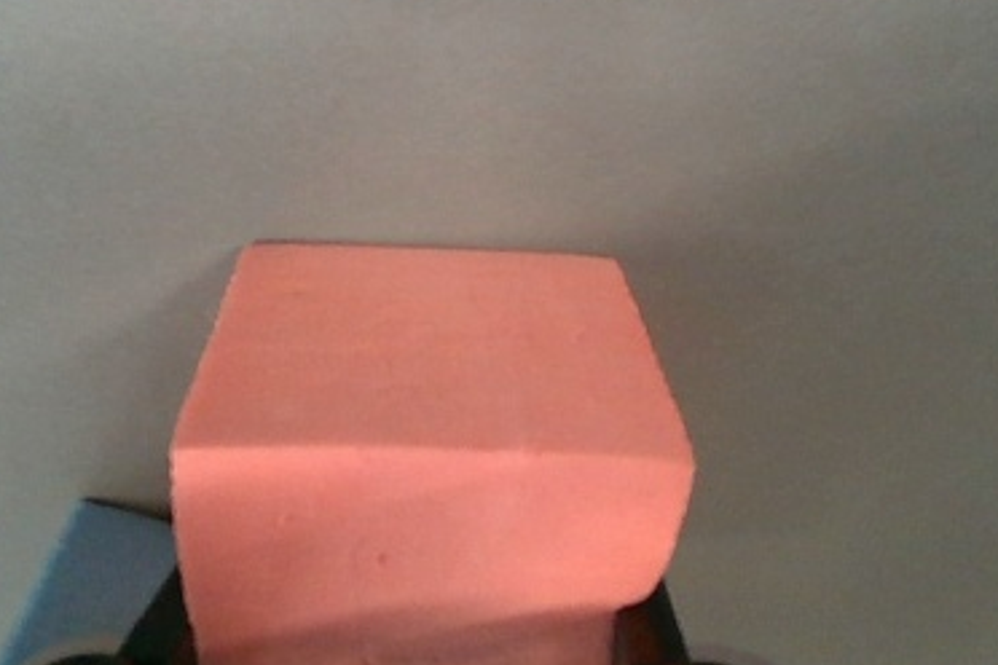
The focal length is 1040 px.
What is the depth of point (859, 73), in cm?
16.6
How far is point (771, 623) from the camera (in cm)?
20.7
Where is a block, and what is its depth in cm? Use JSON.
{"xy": [433, 457], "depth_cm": 11.9}
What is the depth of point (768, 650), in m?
0.209
